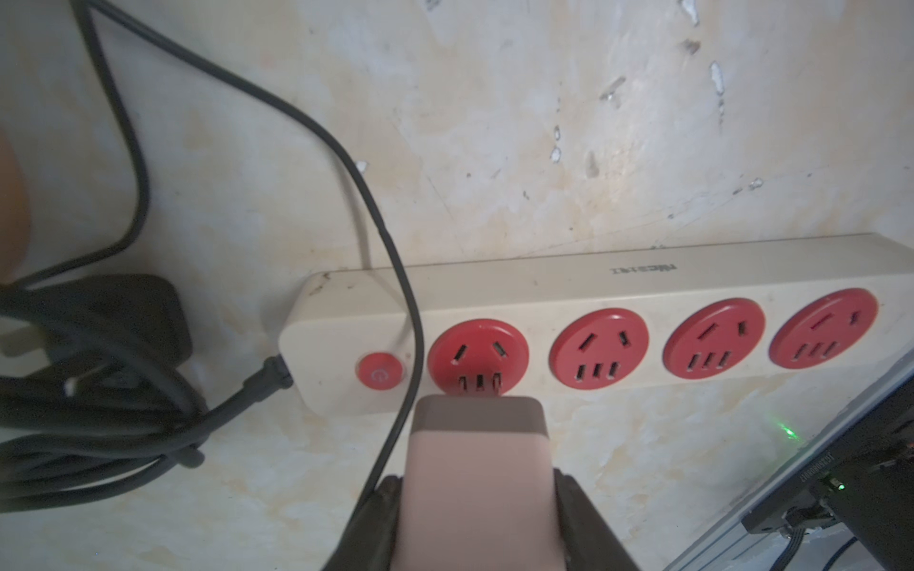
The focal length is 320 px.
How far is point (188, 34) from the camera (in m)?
0.082
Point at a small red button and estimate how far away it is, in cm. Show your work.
Position in the image: (379, 369)
Edges: (356, 371), (403, 371)
Size in pixels = 403 − 356 = 47 px
Actual size ≈ 1.7 cm
Distance = focal length × actual size ÷ size in pixels = 320 × 1.7 ÷ 47 = 11.6 cm
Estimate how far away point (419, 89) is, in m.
0.093
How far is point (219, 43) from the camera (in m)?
0.083
